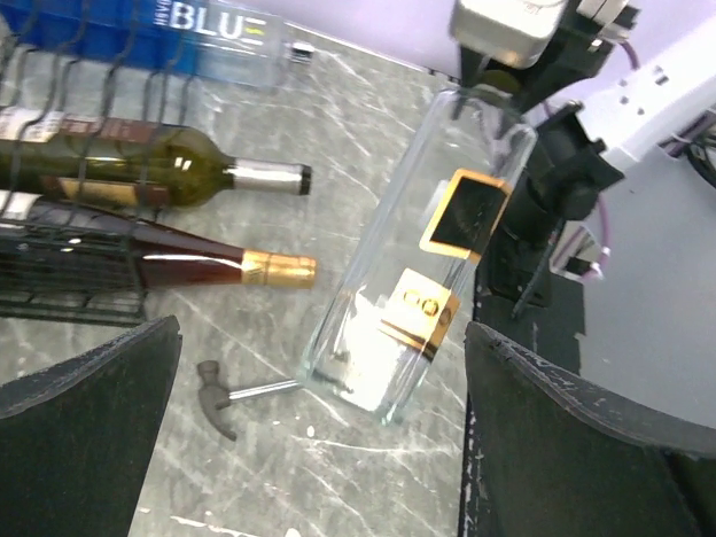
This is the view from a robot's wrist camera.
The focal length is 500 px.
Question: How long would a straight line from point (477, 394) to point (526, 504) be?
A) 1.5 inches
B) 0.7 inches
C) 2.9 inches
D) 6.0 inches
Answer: A)

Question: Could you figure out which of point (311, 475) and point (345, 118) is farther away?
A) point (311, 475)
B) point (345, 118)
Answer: B)

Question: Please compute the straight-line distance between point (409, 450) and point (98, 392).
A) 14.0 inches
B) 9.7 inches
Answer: A)

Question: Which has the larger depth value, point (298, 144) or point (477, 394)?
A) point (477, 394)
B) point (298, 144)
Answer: B)

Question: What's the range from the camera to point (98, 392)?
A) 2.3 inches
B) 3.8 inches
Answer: B)

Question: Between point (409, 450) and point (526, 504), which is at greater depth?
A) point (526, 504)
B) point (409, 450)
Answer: B)

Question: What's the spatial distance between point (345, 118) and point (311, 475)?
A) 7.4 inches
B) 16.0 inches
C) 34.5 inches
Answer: B)

